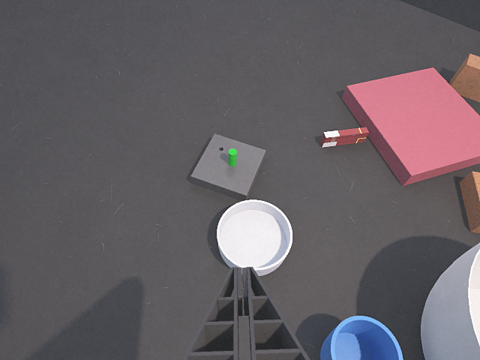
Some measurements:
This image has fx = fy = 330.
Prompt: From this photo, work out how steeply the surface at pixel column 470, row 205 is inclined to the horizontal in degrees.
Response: 90

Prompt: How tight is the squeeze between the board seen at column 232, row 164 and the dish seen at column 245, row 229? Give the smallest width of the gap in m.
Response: 0.011

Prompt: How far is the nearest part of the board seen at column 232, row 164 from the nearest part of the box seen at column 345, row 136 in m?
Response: 0.087

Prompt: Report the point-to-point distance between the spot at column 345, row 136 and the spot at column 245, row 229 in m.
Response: 0.199

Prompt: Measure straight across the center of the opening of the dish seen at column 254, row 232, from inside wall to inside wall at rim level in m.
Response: 0.081

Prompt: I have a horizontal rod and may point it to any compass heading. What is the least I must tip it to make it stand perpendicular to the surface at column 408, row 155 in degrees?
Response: 90

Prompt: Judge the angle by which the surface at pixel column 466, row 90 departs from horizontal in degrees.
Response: 90

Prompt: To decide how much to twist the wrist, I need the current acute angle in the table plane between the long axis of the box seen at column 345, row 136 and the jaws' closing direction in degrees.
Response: 9

